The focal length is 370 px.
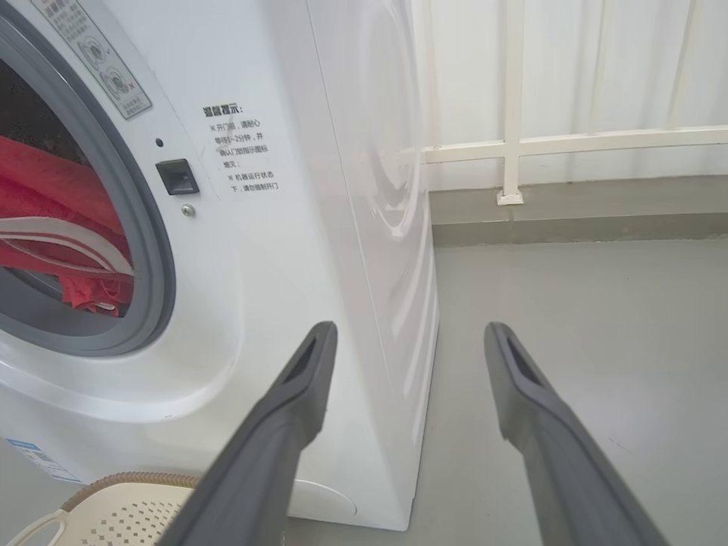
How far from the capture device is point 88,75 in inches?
8.78

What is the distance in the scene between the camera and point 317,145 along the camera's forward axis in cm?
21.6

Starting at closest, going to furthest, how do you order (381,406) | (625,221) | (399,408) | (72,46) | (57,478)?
(72,46)
(381,406)
(399,408)
(57,478)
(625,221)

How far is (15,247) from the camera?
0.32 m

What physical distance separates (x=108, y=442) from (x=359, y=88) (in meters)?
0.50

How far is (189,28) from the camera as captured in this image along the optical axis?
0.18 metres

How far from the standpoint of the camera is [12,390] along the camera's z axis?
0.45 metres

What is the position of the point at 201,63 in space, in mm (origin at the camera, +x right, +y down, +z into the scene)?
(-80, -103, 186)

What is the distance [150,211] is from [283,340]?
0.13m

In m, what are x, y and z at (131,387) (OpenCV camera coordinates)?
(-0.250, 0.124, 0.417)

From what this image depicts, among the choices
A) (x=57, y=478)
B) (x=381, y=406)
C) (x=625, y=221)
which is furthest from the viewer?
(x=625, y=221)

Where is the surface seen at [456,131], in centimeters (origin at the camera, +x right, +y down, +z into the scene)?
(25.7, -39.3, 100.3)

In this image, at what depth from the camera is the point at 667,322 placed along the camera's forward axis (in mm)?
652

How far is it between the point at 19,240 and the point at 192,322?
15.0 centimetres

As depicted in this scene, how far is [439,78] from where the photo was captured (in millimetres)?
941

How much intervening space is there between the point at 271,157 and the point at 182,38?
0.07 meters

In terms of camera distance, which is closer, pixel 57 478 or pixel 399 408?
pixel 399 408

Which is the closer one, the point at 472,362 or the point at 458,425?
the point at 458,425

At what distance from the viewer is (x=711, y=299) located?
67.3 centimetres

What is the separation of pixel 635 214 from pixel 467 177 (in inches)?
17.86

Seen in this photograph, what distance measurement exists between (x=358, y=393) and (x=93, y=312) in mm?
325

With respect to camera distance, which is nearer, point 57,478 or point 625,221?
point 57,478

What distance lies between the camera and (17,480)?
26.36 inches
